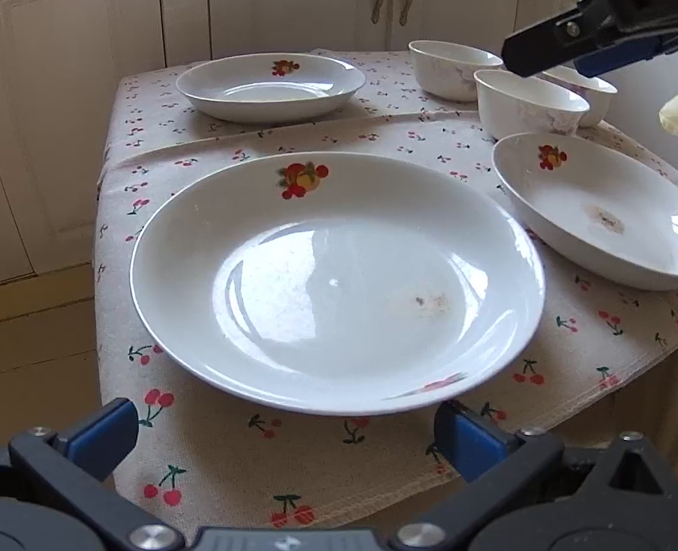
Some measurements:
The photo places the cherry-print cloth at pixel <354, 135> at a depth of 368 mm.
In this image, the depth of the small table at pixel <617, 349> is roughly 194 mm.
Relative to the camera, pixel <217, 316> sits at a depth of 194 mm.
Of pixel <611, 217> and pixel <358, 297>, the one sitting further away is pixel <611, 217>.
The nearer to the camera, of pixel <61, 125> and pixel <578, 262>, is pixel <578, 262>.
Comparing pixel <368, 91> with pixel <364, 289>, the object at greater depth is pixel <368, 91>.
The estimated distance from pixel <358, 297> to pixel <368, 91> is 338 mm.
